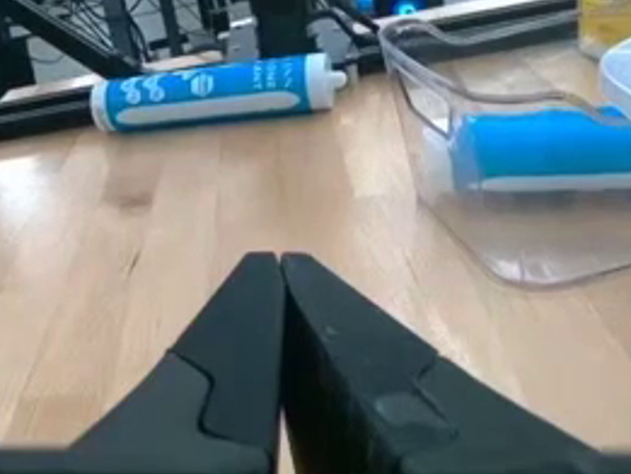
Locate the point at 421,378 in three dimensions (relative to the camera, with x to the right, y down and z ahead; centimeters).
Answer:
(0.9, 1.3, 7.5)

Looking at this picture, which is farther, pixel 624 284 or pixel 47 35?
pixel 47 35

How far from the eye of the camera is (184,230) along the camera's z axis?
52.5 cm

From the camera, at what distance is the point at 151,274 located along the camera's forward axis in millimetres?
480

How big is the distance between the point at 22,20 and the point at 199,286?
388 mm

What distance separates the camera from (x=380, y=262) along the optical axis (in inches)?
17.99

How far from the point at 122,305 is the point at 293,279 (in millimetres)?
372

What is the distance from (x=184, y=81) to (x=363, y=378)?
2.077 feet

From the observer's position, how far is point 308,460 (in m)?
0.091

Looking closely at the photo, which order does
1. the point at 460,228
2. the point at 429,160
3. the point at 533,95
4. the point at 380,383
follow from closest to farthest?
the point at 380,383 → the point at 460,228 → the point at 429,160 → the point at 533,95

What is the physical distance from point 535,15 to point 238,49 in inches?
11.46

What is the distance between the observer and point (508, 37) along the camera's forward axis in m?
0.756

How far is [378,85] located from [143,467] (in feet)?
2.278

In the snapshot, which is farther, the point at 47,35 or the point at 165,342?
the point at 47,35

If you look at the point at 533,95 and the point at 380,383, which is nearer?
the point at 380,383

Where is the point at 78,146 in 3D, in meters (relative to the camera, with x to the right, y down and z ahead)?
(-0.219, -0.083, 0.702)

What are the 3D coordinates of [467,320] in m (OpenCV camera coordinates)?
(0.071, 0.039, 0.400)

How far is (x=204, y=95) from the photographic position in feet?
2.208

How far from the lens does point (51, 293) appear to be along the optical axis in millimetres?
475

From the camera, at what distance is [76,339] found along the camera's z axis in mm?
429

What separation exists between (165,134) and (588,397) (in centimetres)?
45.0

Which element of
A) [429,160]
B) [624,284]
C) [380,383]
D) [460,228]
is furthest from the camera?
[429,160]

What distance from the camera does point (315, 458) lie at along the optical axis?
0.291 ft
